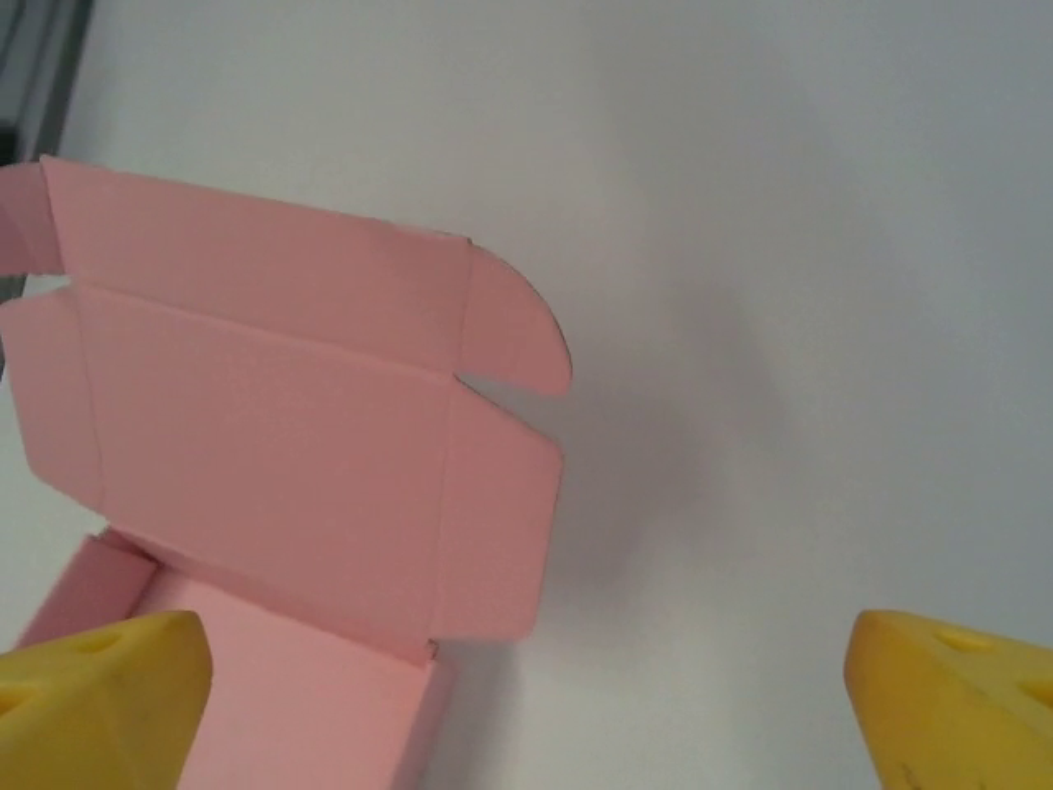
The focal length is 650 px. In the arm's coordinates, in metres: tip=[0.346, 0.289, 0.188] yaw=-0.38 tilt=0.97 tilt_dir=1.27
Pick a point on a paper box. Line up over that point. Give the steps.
Paper box: pixel (236, 385)
Where the gripper would land: (586, 707)
Error right in the image ~ -0.108 m
Error up in the image ~ 0.093 m
Image right, in the arm's axes = (cos(yaw), sin(yaw)) = (cos(-0.38), sin(-0.38)) = (0.929, -0.371)
Image up, in the arm's axes = (-sin(yaw), cos(yaw)) = (0.371, 0.929)
Move = error right * image right + error up * image up = -0.108 * (0.929, -0.371) + 0.093 * (0.371, 0.929) = (-0.066, 0.126) m
Target = tip + move = (0.346, 0.289) + (-0.066, 0.126) = (0.280, 0.415) m
Length of the move = sqrt((-0.066)**2 + 0.126**2) = 0.142 m
Already lined up (within 0.02 m)? 0.142 >= 0.02, so no
